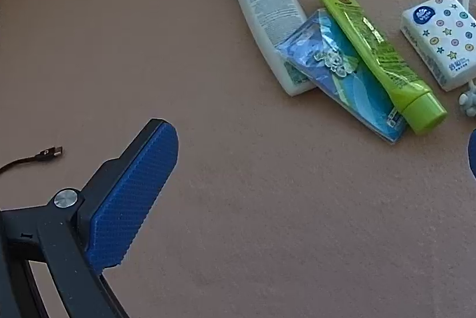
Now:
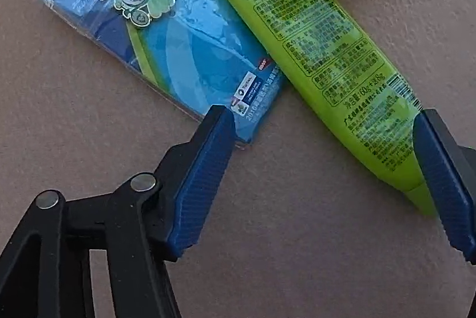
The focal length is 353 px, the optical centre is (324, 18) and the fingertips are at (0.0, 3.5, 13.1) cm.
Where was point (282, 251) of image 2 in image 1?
[438, 273]
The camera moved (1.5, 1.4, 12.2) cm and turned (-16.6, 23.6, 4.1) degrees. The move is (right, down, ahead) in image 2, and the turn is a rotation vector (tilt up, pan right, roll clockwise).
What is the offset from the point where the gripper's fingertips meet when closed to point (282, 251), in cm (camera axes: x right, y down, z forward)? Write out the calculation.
In image 1: (438, 273)
Lens distortion: too large to triangulate
Depth by eye ≈ 11.5 cm
Right of the camera ≈ -1.6 cm
Down from the camera ≈ 9.0 cm
From the fingertips = (right, down, depth) - fingertips = (-1.6, 9.0, 11.5) - (0.0, 3.5, 13.1) = (-1.6, 5.5, -1.6) cm
Would the fingertips close on that exact spot? no
